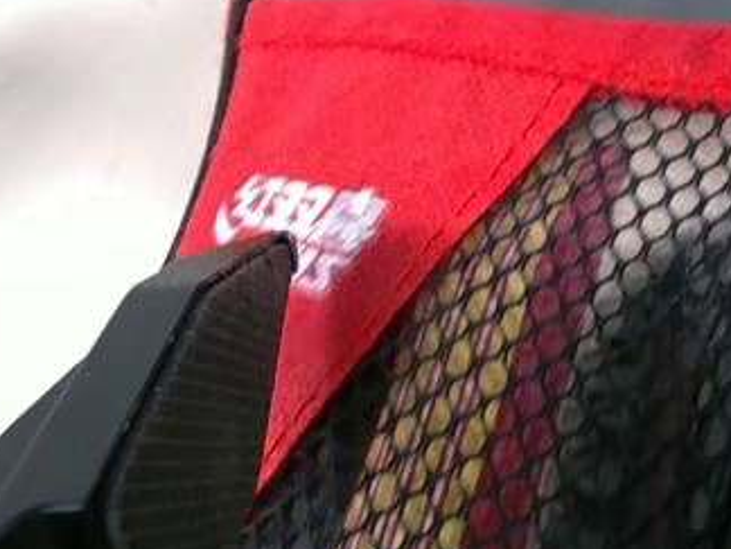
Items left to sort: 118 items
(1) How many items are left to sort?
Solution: There are 118 items left to sort.
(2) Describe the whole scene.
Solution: A red fabric corner with stitched edges and a blurry white print borders a panel of black mesh. Yellow and maroon striped material and something dark can be seen through the mesh. A black gripper finger reaches in from the lower left, with a pale surface behind it.
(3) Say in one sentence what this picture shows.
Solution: A black gripper finger is close to a red fabric panel with white printing, next to black mesh with striped material visible through it.
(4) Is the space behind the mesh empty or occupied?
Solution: Occupied
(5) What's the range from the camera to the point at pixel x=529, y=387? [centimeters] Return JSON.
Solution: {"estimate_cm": 9.0}
